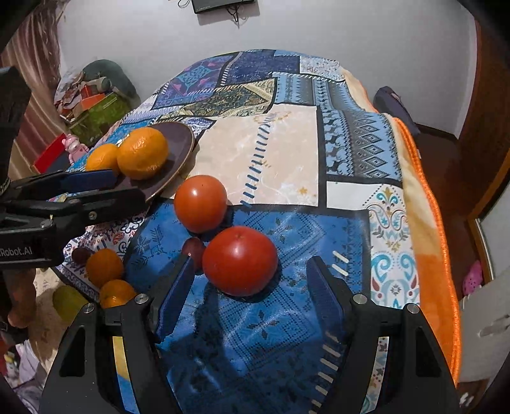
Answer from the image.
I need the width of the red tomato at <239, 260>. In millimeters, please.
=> Somewhere near 45 mm.
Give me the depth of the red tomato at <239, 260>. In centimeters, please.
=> 11.5 cm, roughly.
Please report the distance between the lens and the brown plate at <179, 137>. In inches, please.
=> Depth: 10.1 in.
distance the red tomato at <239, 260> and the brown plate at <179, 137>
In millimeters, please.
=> ~217 mm
